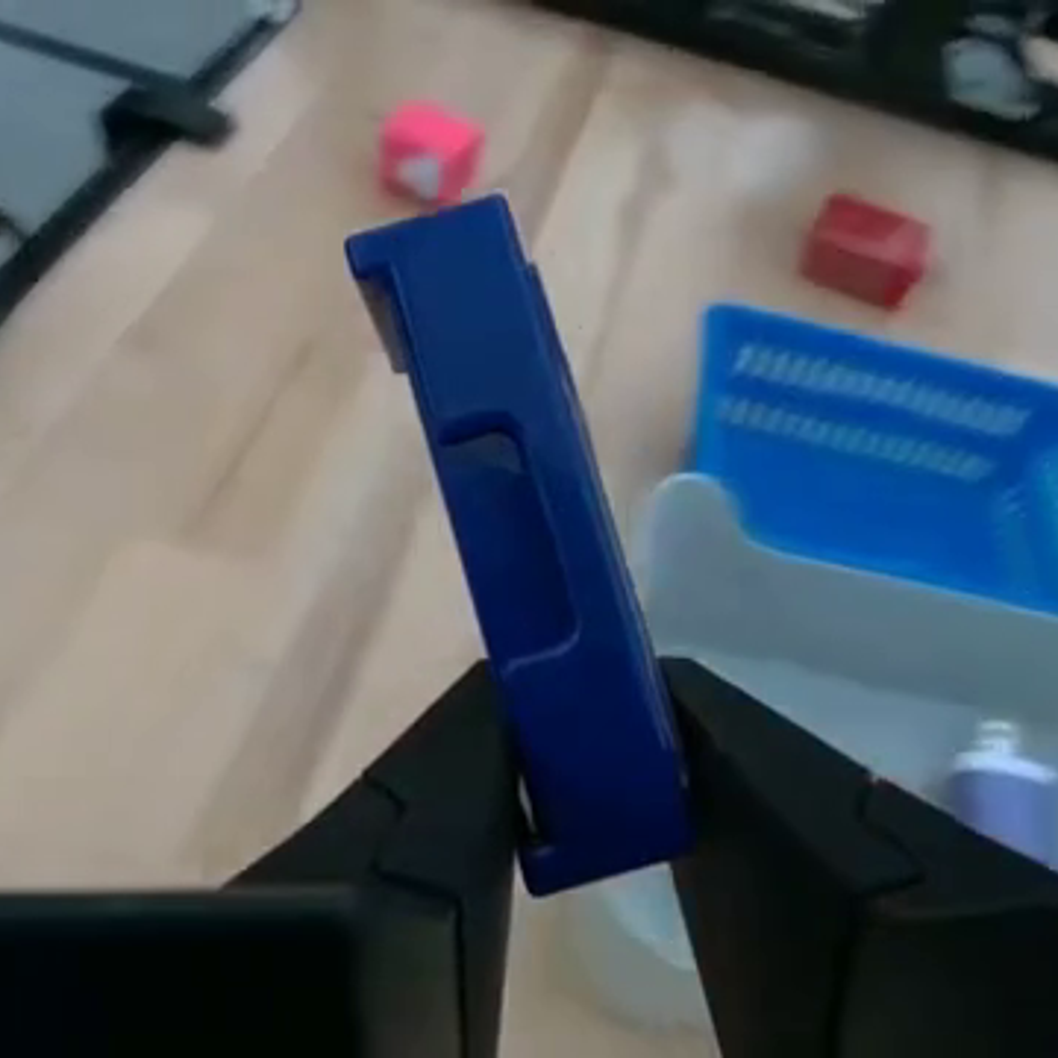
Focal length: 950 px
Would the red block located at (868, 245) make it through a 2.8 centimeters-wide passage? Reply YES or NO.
NO

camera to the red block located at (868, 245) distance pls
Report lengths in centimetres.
44.2

